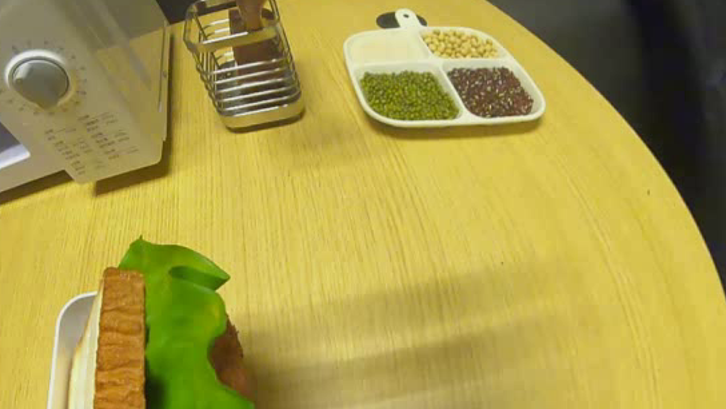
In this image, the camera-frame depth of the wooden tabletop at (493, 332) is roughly 0.236 meters.
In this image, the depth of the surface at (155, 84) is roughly 0.323 meters.
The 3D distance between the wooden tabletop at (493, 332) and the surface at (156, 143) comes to 0.275 meters.
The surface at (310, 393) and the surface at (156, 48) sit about 0.372 meters from each other.
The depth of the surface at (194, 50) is 0.268 meters.
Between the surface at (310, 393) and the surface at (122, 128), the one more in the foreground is the surface at (310, 393).
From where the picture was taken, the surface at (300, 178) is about 0.307 meters away.
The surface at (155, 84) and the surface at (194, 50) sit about 0.081 meters from each other.
